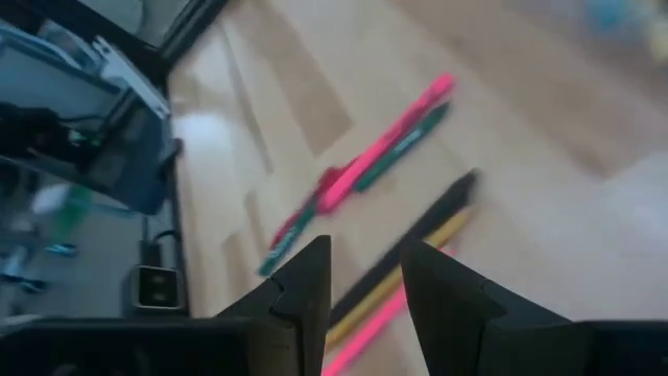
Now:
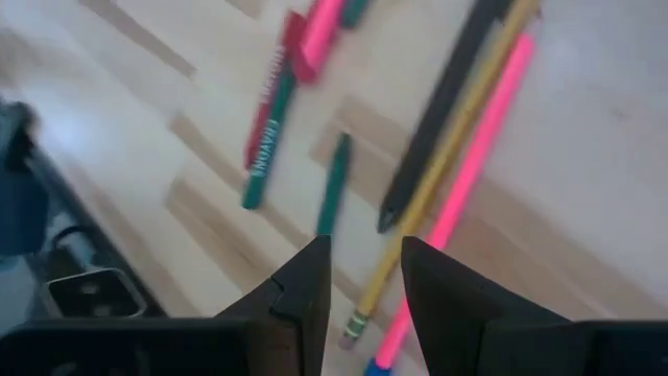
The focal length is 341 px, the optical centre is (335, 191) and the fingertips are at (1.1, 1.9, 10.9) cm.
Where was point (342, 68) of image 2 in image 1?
[346, 213]
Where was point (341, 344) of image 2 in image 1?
out of view
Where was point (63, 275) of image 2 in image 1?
[150, 263]
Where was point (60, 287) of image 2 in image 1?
[144, 273]
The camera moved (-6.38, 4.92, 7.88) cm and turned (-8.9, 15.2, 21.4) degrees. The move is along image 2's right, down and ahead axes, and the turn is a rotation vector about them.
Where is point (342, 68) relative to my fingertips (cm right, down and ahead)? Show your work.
In image 1: (346, 213)
Lens distortion: small
Without the rotation = (346, 213) rotated by (8.9, -15.2, -21.4) degrees = (254, 172)
Parallax in y = 172 − 68 = 104 px
Pixels from centre = 172 − 191 = -19 px
Depth = (focal length × move down − pixels from centre × move ahead) ÷ parallax = (341 × 4.92 − (-19) × 7.88) ÷ 104 = (1677.72 − (-149.72)) ÷ 104 = 1827.44 ÷ 104 = 17.6 cm
Right of the camera = (x − centre x) × depth ÷ focal length = (342 − 335) × 17.6 ÷ 341 = 0.4 cm
Down from the camera = (y − centre y) × depth ÷ focal length = (68 − 191) × 17.6 ÷ 341 = -6.3 cm
From the fingertips = (right, down, depth) − fingertips = (0.4, -6.3, 17.6) − (1.1, 1.9, 10.9) = (-0.7, -8.2, 6.7) cm
If I closed now, would that point be between the fingertips? no
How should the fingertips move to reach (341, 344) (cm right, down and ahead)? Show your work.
In image 1: out of view, so can't triangulate
Depth by eye ≈ 16.7 cm
Right of the camera = (x − centre x) × depth ÷ focal length = (341 − 335) × 16.7 ÷ 341 = 0.3 cm
Down from the camera = (y − centre y) × depth ÷ focal length = (344 − 191) × 16.7 ÷ 341 = 7.5 cm
From the fingertips = (right, down, depth) − fingertips = (0.3, 7.5, 16.7) − (1.1, 1.9, 10.9) = (-0.8, 5.6, 5.8) cm
If I closed now, would that point be between the fingertips? no
